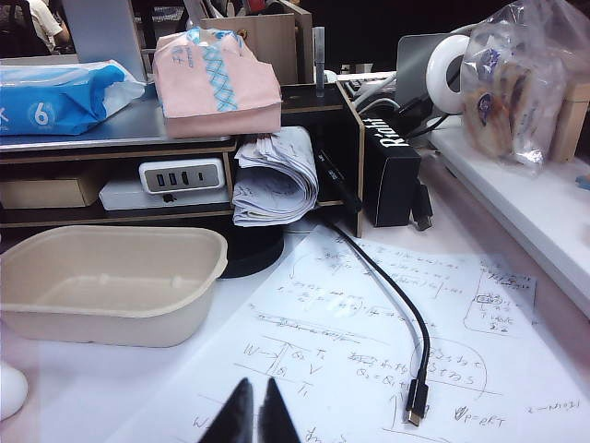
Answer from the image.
Measured from the camera, the surface at [55, 416] is twenty-seven centimetres away.
The depth of the surface at [570, 125] is forty-one centimetres.
The camera is separated from the surface at [312, 138] by fifty centimetres.
Given the surface at [515, 241] and the surface at [402, 429], the farther one from the lens is the surface at [515, 241].
In camera coordinates, the surface at [564, 421] has a depth of twenty-five centimetres.
